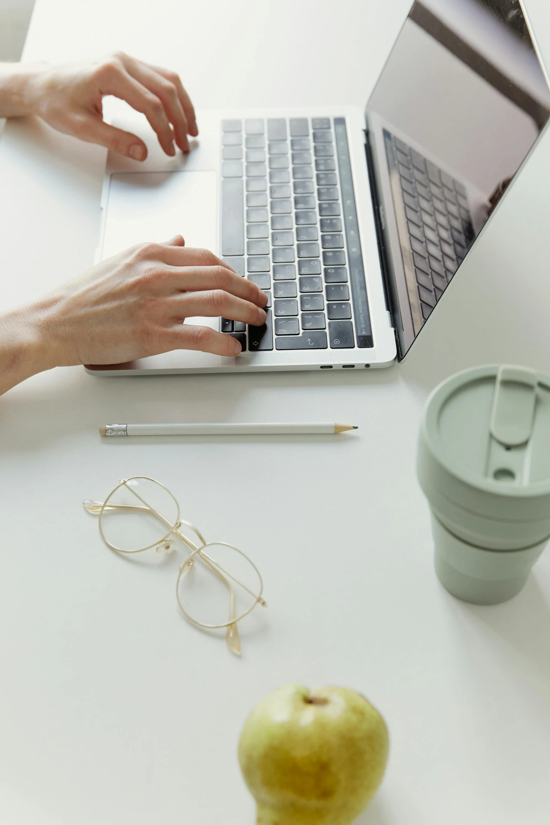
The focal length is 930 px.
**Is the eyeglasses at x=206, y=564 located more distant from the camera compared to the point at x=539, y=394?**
Yes.

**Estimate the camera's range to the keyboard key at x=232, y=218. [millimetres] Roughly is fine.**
808 millimeters.

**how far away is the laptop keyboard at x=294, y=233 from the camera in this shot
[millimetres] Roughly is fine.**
792 millimeters.

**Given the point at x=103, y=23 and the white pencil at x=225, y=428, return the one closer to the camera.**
The white pencil at x=225, y=428.

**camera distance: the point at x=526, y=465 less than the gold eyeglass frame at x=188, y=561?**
Yes.

